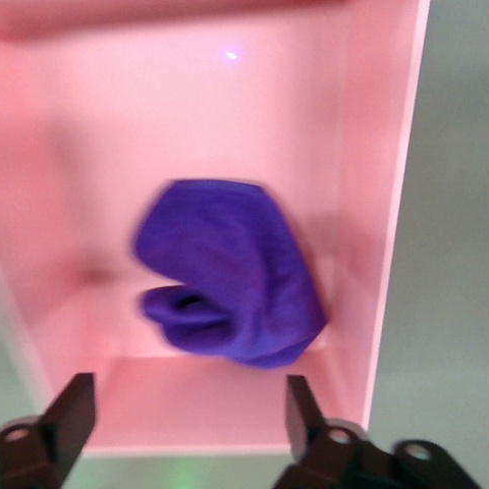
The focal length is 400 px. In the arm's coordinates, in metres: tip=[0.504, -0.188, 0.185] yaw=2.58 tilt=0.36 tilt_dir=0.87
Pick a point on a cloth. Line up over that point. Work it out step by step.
Cloth: pixel (232, 271)
Spot straight below the gripper: (214, 222)
Error right in the image ≈ 0.015 m
Error up in the image ≈ -0.024 m
Image right, in the arm's axes = (cos(yaw), sin(yaw)) = (cos(2.58), sin(2.58)) = (-0.846, 0.533)
Image up, in the arm's axes = (-sin(yaw), cos(yaw)) = (-0.533, -0.846)
Move = error right * image right + error up * image up = 0.015 * (-0.846, 0.533) + (-0.024) * (-0.533, -0.846) = (0.000, 0.028) m
Target = tip + move = (0.504, -0.188) + (0.000, 0.028) = (0.504, -0.160) m
Distance to move = sqrt(0.000^2 + 0.028^2) = 0.028 m
Already lined up (within 0.02 m)? 0.028 >= 0.02, so no
